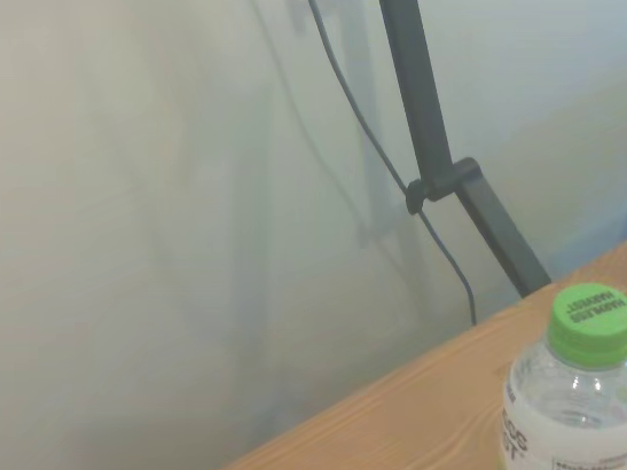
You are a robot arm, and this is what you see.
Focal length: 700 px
Prompt: Let me know the depth of pixel (x=448, y=94). Roughly is fine.
Response: 82 centimetres

Prompt: Let me know the depth of pixel (x=135, y=399). Roughly is fine.
Response: 82 centimetres

Prompt: Let me know the depth of pixel (x=167, y=386). Roughly is fine.
Response: 83 centimetres

